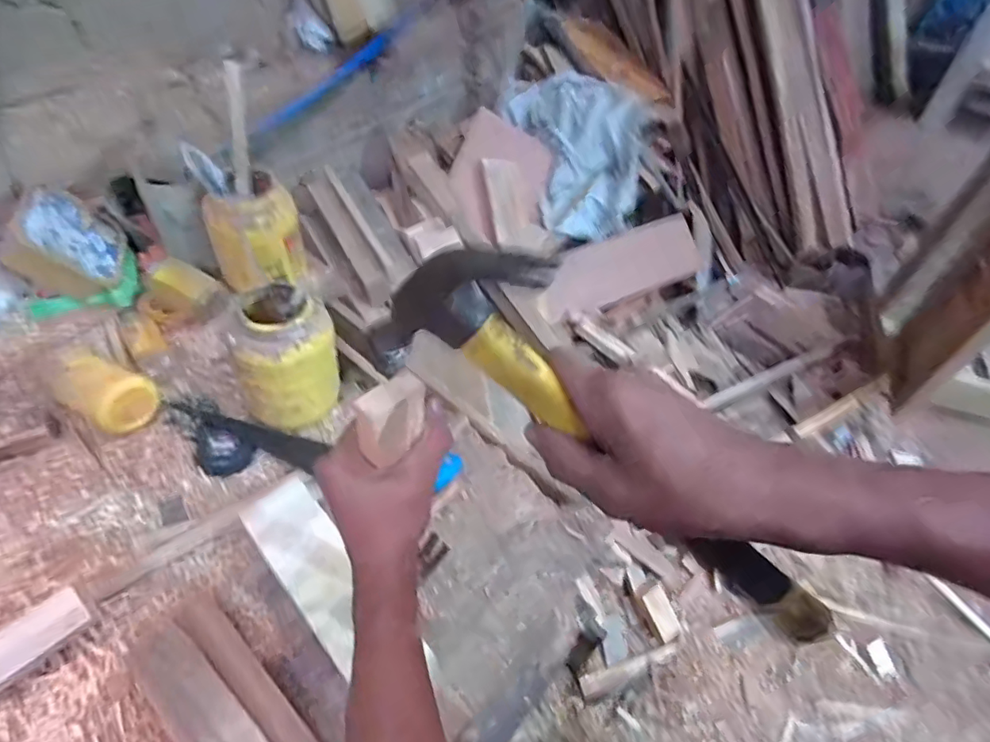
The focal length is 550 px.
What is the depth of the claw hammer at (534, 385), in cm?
32.3
